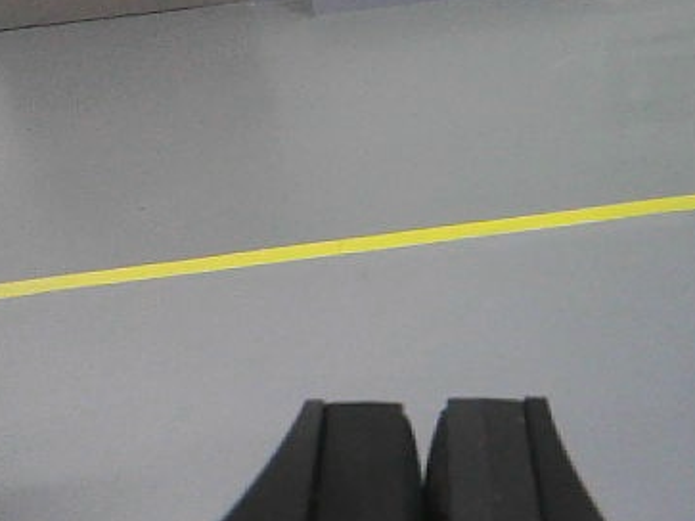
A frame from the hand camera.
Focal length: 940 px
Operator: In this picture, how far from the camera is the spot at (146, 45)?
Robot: 306.0 cm
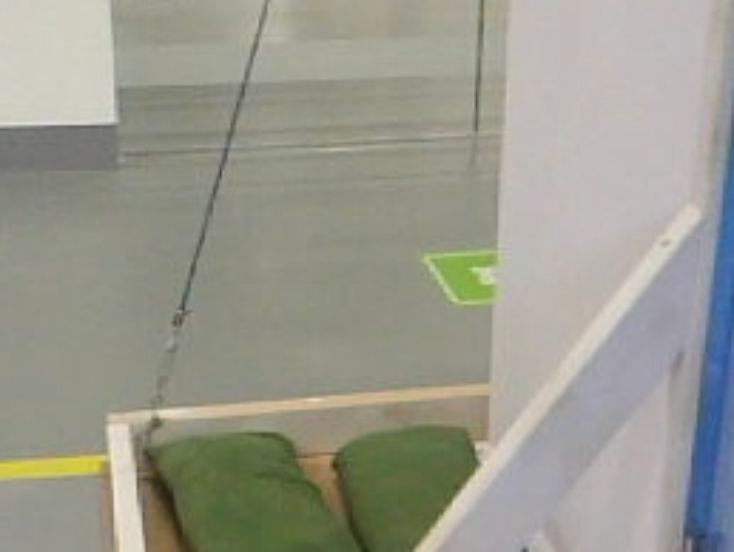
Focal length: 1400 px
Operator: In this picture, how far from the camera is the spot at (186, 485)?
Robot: 179.9 cm
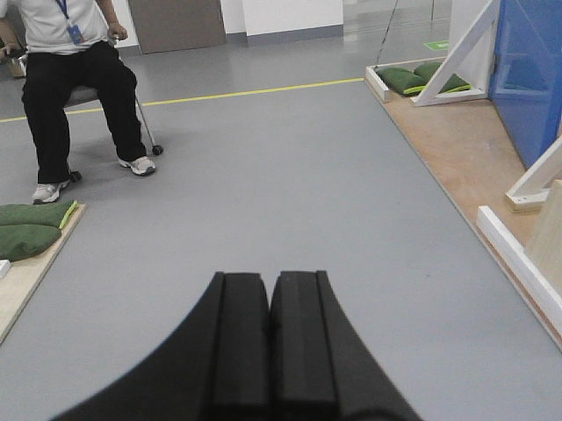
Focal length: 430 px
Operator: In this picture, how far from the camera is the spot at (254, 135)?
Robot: 246.6 cm
